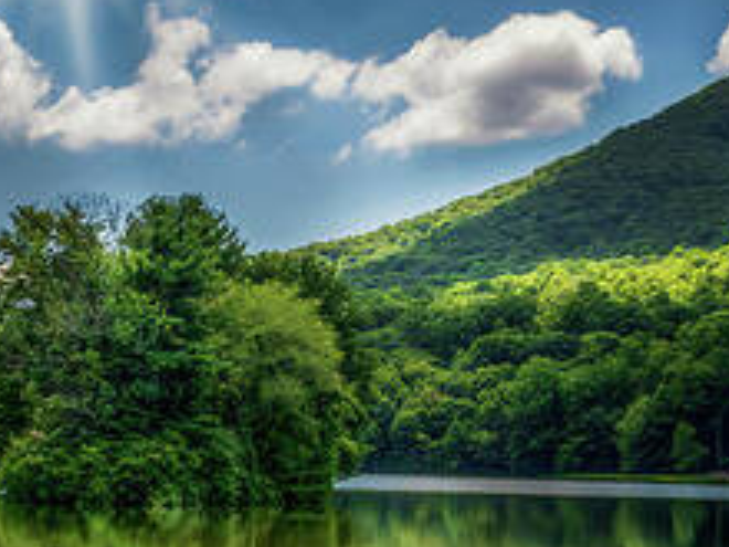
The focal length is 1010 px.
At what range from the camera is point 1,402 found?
41.3 meters

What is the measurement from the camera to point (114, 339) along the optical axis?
37972 mm

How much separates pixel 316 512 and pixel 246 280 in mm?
13675

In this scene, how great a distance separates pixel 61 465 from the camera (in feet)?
117

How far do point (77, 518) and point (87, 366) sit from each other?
23.1 feet

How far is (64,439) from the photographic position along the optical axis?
121 feet

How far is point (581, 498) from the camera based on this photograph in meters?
57.8

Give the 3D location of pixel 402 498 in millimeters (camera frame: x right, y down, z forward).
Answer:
(2108, 13199, 57948)

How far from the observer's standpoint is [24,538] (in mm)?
25047

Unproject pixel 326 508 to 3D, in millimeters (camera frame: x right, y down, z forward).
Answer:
(-1784, 10662, 44595)

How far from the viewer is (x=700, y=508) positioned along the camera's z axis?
47.6 m

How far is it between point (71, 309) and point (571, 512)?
23.4 meters

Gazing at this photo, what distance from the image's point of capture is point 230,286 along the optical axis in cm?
4415

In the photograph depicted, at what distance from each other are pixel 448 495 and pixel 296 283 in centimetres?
1818

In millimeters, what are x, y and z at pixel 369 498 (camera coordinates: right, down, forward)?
(188, 13072, 57269)

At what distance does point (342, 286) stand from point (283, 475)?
58.9 feet

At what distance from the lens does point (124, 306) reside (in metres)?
38.2

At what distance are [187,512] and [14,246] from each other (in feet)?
43.1
